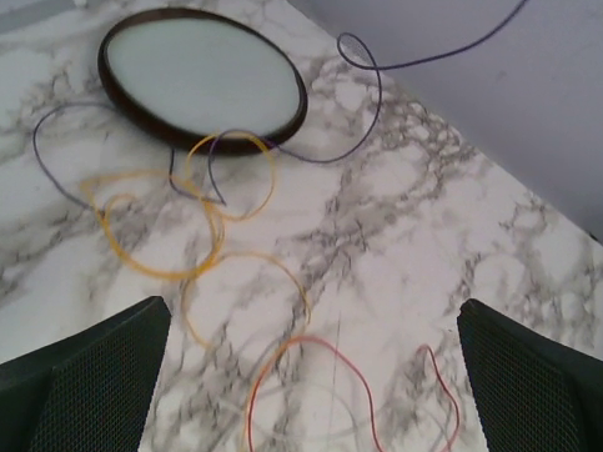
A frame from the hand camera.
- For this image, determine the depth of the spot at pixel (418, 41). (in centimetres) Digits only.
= 67.5
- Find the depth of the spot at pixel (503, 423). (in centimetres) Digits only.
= 11.2
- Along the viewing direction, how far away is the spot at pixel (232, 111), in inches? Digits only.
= 19.0
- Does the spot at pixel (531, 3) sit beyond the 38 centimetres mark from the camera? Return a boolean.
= true
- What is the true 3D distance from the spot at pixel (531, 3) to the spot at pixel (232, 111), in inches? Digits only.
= 15.0
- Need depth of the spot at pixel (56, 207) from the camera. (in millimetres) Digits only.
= 392
